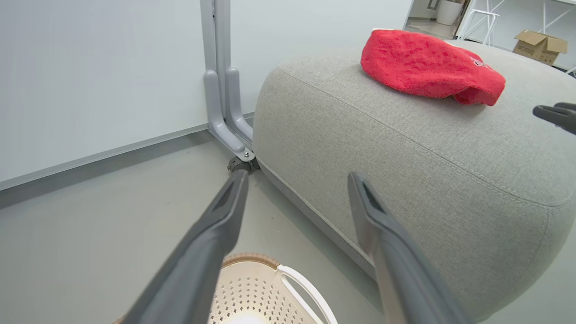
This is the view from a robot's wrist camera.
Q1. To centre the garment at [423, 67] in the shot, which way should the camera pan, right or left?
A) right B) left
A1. A

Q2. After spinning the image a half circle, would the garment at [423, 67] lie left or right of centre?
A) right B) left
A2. B

